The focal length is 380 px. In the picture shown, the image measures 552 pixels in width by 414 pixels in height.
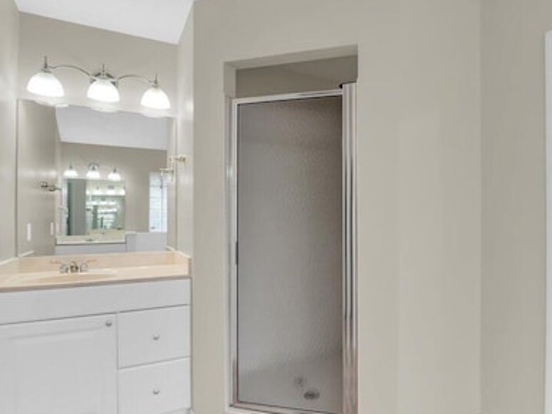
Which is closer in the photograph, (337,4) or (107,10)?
(337,4)

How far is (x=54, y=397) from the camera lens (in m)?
2.12

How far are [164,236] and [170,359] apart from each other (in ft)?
2.99

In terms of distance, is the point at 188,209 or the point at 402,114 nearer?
the point at 402,114

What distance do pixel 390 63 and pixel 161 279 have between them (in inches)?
67.8

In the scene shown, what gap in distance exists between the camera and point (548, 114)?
1.70 meters

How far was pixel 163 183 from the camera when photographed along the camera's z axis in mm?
2935

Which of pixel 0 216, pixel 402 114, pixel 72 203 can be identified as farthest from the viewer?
pixel 72 203

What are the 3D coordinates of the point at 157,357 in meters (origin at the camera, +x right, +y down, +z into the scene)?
(-0.66, 0.86, 2.29)

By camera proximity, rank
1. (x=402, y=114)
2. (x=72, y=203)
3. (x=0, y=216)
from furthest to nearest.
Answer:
(x=72, y=203), (x=0, y=216), (x=402, y=114)

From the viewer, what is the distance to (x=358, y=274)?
76.4 inches

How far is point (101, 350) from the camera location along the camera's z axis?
2202 millimetres

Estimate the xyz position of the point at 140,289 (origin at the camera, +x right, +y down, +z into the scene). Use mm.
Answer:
(-740, 464, 2283)

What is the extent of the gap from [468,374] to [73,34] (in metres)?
3.25

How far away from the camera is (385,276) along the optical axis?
1.87 m

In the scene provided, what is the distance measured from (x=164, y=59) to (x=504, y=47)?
2.25 meters

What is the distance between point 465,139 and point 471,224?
1.59 ft

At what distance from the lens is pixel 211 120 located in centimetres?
232

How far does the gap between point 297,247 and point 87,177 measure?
5.11 ft

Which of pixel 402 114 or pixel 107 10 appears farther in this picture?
pixel 107 10

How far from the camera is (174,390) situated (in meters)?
2.32

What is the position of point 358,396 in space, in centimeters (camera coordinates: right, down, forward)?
(44, 98, 193)

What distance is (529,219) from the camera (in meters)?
1.79
